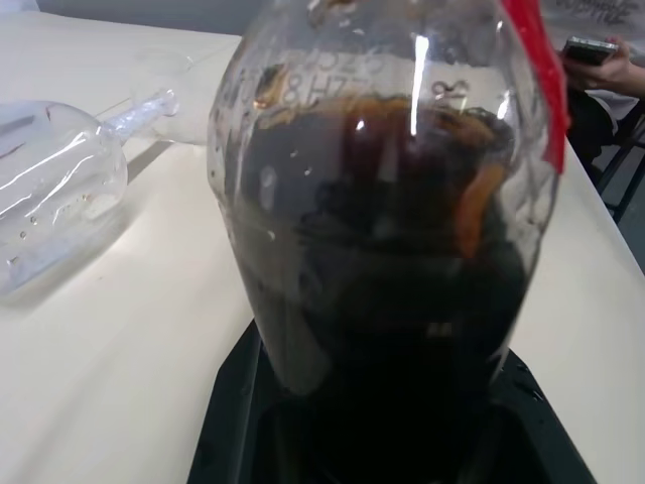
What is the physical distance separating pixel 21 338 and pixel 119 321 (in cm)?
3.7

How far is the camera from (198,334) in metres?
0.164

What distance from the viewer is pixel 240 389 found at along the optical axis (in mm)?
64

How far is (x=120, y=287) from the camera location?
185 millimetres

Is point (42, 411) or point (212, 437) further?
point (42, 411)

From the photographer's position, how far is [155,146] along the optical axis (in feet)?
0.926

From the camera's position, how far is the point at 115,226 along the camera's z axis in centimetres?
21.7

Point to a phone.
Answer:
(595, 55)

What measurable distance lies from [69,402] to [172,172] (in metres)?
0.158

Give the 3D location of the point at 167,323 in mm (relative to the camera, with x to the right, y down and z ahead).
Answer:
(-66, 35, 170)

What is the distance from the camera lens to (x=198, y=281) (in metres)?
0.187

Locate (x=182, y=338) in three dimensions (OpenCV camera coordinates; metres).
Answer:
(-0.057, 0.040, 0.164)

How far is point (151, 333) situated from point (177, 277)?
0.033 m

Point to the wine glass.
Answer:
[55,192]

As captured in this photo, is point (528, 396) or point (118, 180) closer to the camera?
point (528, 396)

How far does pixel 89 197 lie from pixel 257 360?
0.499 feet

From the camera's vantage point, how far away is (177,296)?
0.593ft

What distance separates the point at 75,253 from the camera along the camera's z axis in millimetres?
196

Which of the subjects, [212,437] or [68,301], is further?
[68,301]
